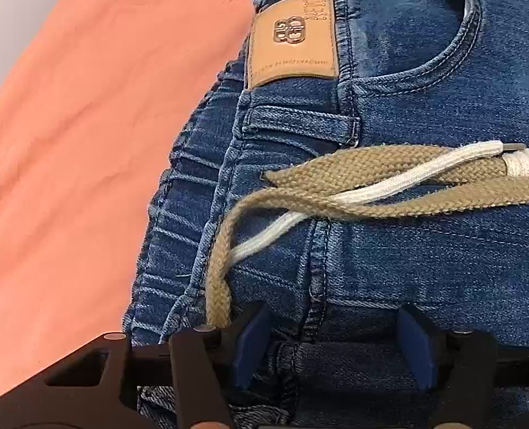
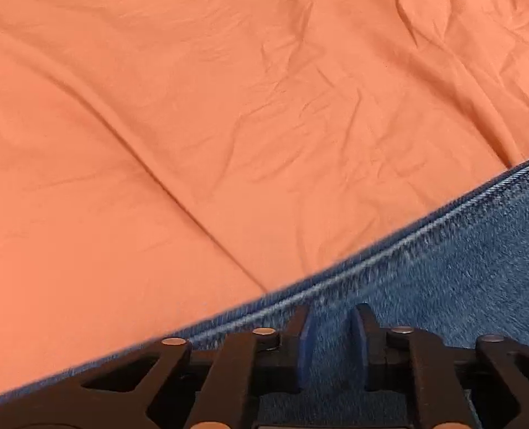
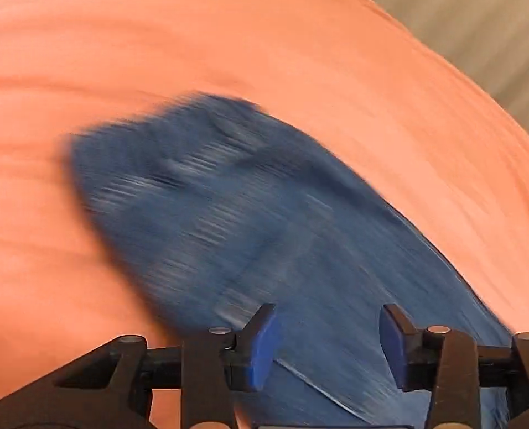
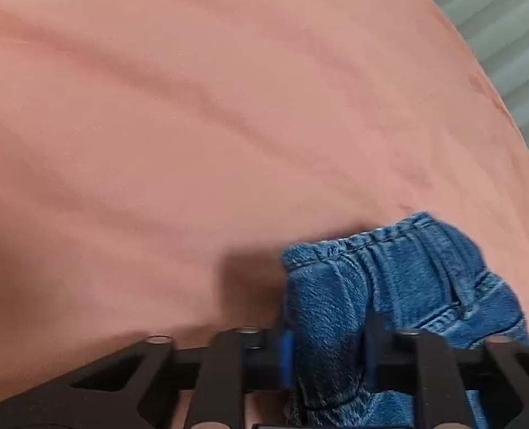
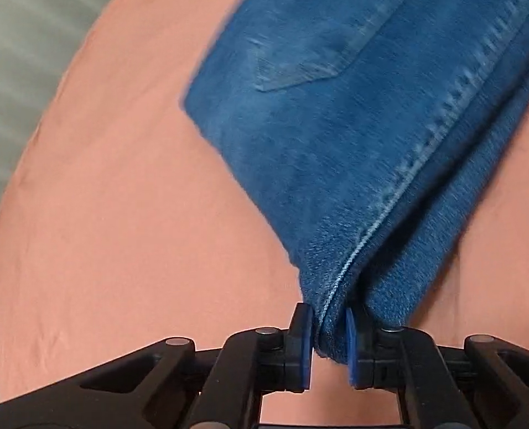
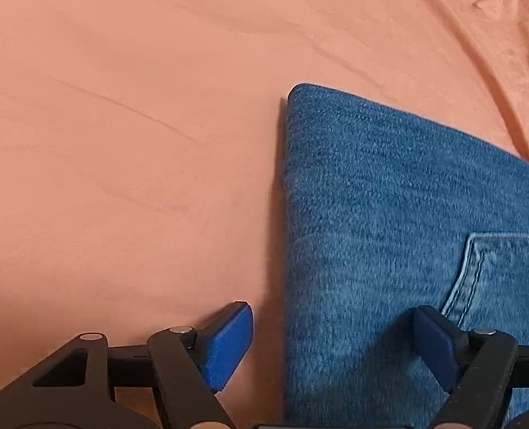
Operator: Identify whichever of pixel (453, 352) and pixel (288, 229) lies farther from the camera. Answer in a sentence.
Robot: Pixel (288, 229), it's more distant.
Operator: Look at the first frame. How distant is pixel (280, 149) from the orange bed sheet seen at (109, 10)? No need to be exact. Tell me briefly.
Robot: Estimated: 0.22 metres.
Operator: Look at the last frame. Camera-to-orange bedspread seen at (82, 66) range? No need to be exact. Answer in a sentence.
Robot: The depth is 0.16 metres.
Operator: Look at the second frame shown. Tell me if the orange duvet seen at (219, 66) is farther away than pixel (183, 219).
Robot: yes
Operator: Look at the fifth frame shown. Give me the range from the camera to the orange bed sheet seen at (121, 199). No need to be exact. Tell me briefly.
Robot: Depth: 0.41 metres.
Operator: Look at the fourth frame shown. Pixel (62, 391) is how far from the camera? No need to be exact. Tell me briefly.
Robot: 0.07 metres.
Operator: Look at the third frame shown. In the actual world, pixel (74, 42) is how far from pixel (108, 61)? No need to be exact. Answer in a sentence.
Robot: I'd say 0.04 metres.
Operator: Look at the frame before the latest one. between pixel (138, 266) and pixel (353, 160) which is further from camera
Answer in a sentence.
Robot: Pixel (138, 266) is farther.
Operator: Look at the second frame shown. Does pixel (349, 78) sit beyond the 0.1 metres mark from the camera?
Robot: yes
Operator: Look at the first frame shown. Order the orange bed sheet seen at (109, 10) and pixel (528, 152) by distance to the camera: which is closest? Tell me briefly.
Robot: pixel (528, 152)
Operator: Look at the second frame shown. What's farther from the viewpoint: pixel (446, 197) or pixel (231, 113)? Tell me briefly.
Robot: Pixel (231, 113), by depth.
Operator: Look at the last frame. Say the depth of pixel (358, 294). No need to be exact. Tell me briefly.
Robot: About 0.14 metres from the camera.
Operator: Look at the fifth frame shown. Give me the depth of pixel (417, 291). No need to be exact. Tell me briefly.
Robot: 0.16 metres from the camera.
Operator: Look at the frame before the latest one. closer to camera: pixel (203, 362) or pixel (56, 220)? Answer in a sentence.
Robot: Pixel (203, 362) is nearer.
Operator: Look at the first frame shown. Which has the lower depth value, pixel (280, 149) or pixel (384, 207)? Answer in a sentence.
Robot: Pixel (384, 207) is closer.
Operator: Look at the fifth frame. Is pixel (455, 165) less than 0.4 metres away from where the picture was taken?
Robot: yes
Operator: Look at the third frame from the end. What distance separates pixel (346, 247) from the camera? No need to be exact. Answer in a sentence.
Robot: Its depth is about 0.15 metres.
